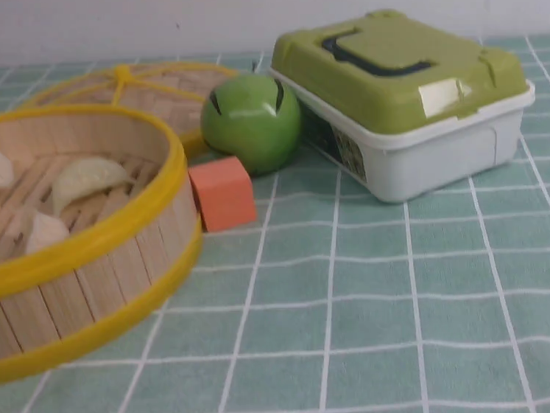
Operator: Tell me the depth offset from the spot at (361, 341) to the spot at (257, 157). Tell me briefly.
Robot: By about 14.8 cm.
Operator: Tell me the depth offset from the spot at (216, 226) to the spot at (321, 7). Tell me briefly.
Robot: By about 28.9 cm.
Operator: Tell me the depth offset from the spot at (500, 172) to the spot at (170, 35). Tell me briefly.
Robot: By about 31.4 cm.
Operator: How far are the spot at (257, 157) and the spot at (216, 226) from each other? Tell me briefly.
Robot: Just about 6.5 cm.
